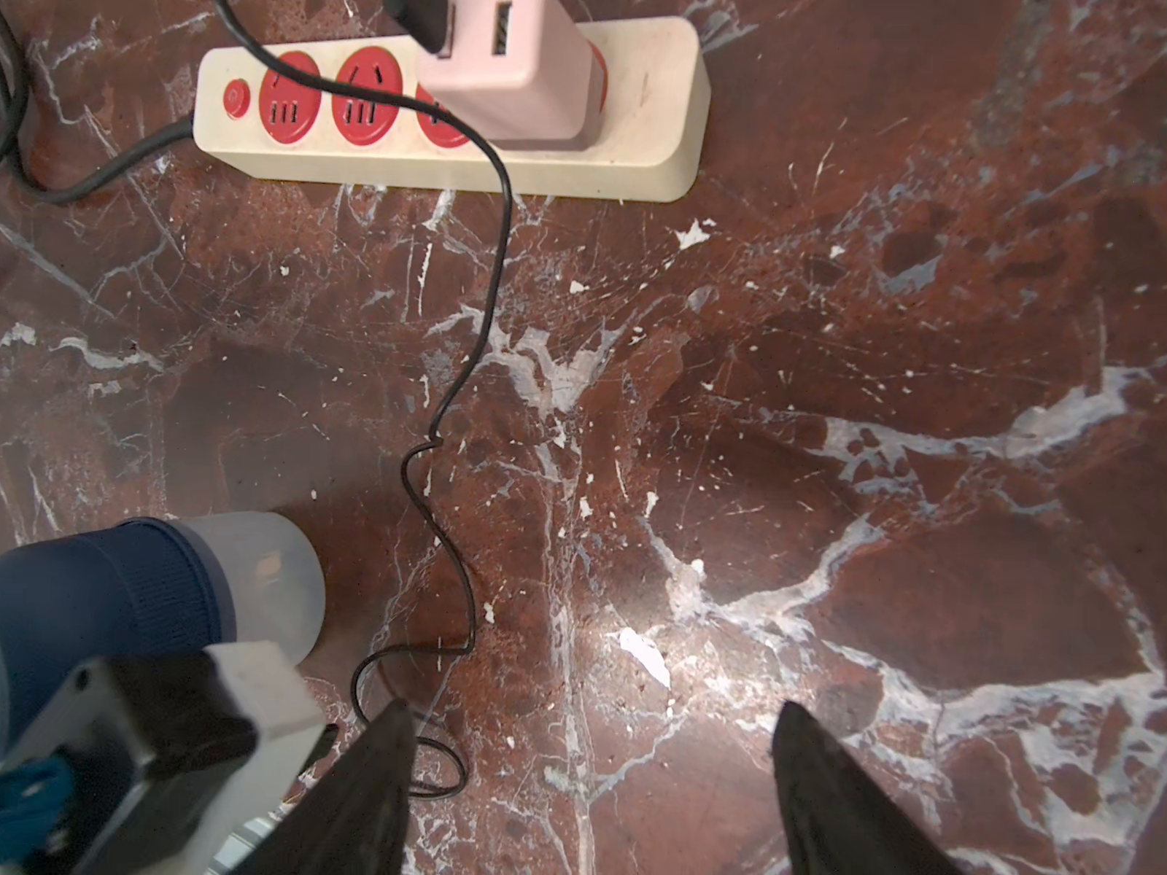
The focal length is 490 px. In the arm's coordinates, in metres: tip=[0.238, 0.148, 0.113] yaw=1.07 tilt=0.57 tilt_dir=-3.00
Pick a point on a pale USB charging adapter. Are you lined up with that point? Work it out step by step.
Pale USB charging adapter: at (511, 68)
Spot straight below the gripper: (690, 574)
Offset right in the image ≈ -0.034 m
Offset up in the image ≈ 0.142 m
Image right, in the arm's axes = (cos(yaw), sin(yaw)) = (cos(1.07), sin(1.07)) = (0.480, 0.877)
Image up, in the arm's axes = (-sin(yaw), cos(yaw)) = (-0.877, 0.480)
Move = offset right × image right + offset up × image up = -0.034 × (0.480, 0.877) + 0.142 × (-0.877, 0.480) = (-0.141, 0.038) m
New position = tip + move = (0.238, 0.148) + (-0.141, 0.038) = (0.097, 0.186) m
Length of the move = √((-0.141)² + 0.038²) = 0.146 m
Lined up (within 0.02 m)? 0.146 ≥ 0.02, so no
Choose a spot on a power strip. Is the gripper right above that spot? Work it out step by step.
Power strip: at (637, 162)
Spot straight below the gripper: (690, 574)
Offset right in the image ≈ -0.015 m
Offset up in the image ≈ 0.139 m
Image right, in the arm's axes = (cos(yaw), sin(yaw)) = (cos(1.07), sin(1.07)) = (0.480, 0.877)
Image up, in the arm's axes = (-sin(yaw), cos(yaw)) = (-0.877, 0.480)
Move = offset right × image right + offset up × image up = -0.015 × (0.480, 0.877) + 0.139 × (-0.877, 0.480) = (-0.129, 0.054) m
New position = tip + move = (0.238, 0.148) + (-0.129, 0.054) = (0.109, 0.202) m
Length of the move = √((-0.129)² + 0.054²) = 0.140 m
Lined up (within 0.02 m)? 0.140 ≥ 0.02, so no
